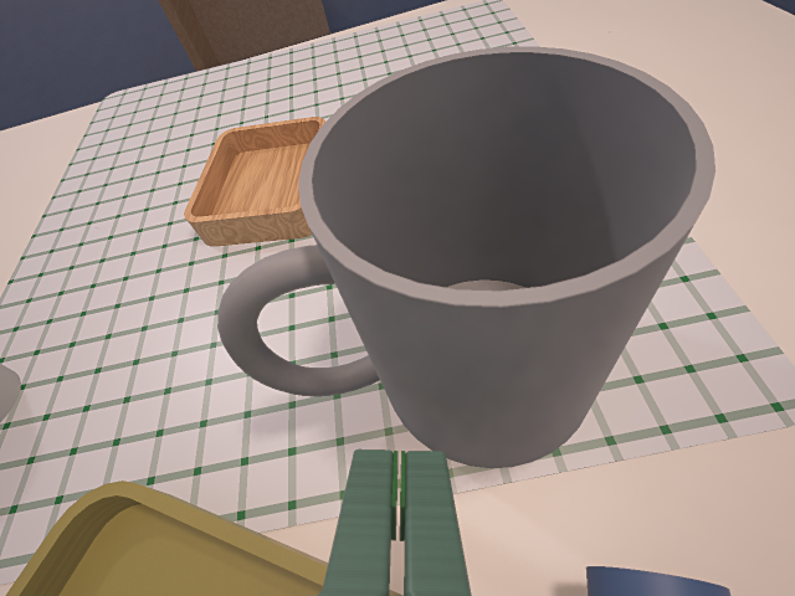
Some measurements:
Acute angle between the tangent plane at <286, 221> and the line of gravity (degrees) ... 0
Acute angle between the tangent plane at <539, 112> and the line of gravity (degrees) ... 0
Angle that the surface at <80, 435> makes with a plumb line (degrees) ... 90
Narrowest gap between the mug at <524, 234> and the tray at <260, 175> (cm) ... 8
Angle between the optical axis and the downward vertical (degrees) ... 36
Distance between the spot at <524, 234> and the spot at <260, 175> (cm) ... 18
